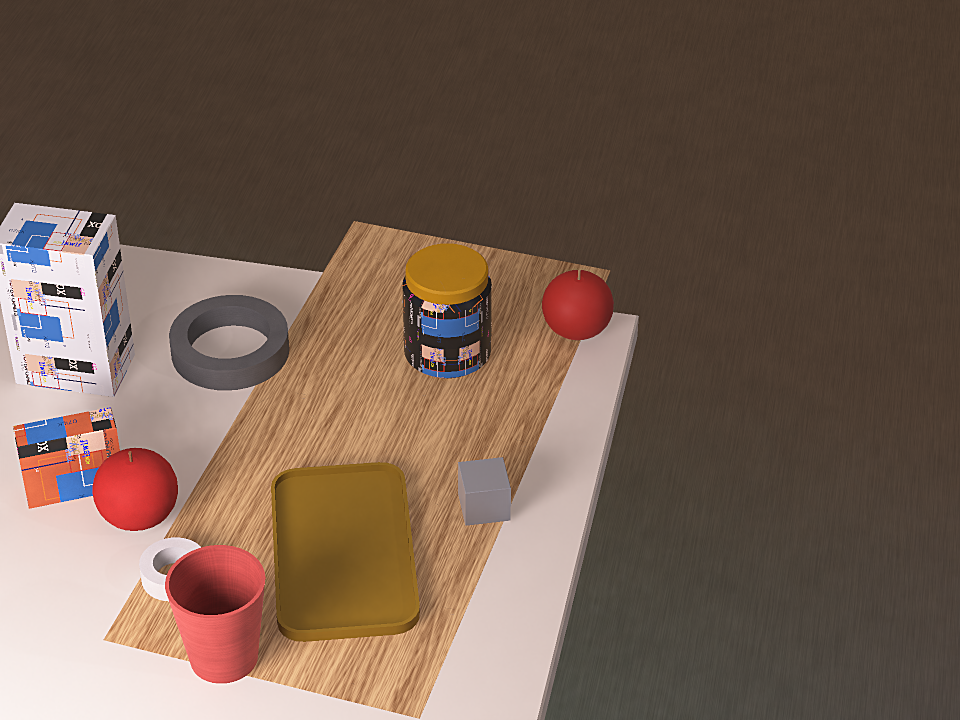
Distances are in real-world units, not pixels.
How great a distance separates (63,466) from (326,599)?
257 mm

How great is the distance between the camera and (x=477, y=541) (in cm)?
171.7

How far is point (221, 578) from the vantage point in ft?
5.263

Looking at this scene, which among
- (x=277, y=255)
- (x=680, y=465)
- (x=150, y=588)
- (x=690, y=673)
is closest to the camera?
(x=150, y=588)

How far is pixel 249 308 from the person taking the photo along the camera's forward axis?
1.912 metres

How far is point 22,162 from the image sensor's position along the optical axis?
334.5cm

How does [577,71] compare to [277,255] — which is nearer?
[277,255]

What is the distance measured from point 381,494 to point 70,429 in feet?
0.880

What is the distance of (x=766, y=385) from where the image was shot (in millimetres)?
2933

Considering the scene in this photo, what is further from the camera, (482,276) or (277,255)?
(277,255)

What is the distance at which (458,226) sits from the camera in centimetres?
321.7

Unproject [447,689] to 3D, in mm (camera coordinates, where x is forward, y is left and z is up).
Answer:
(1595, 25, -257)

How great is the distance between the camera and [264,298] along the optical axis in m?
1.962

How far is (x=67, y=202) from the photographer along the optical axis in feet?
10.700

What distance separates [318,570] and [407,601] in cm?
8.2

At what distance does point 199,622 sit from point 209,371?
14.30 inches

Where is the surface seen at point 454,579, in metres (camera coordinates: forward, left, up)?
(1.684, 0.021, -0.181)
